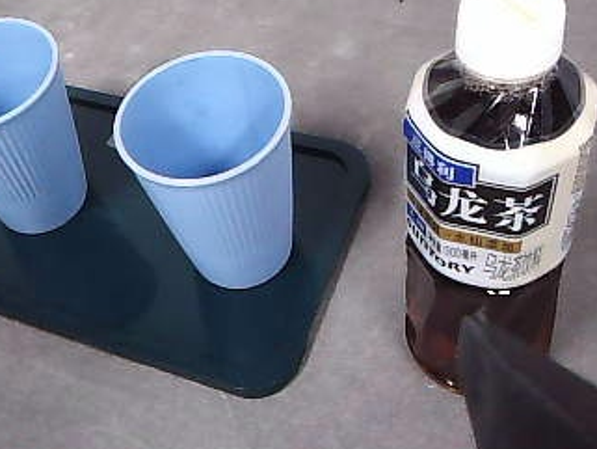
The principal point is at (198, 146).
**Question:** Relative to the gripper's fingertips, what are the x, y and z of the dark tea bottle? Camera axes x right, y down, z forward; units inches.
**Answer:** (3.7, -1.5, 5.5)

